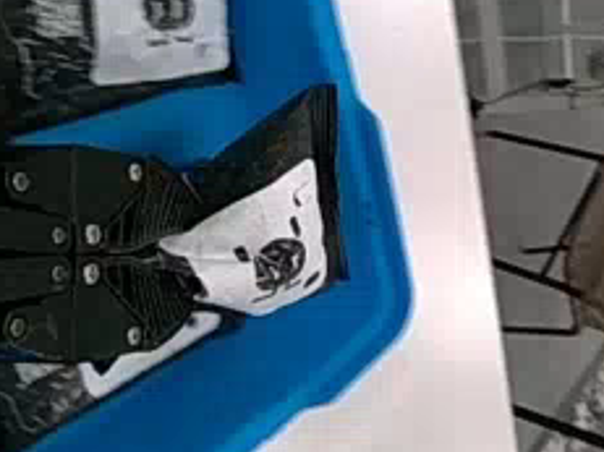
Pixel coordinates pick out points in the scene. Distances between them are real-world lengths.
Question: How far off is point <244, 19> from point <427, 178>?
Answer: 204 mm

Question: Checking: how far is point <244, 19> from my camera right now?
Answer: 273 mm

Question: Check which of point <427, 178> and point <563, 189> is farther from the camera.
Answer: point <563, 189>

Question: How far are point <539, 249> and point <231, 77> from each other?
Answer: 2069 mm

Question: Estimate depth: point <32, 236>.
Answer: 137 mm

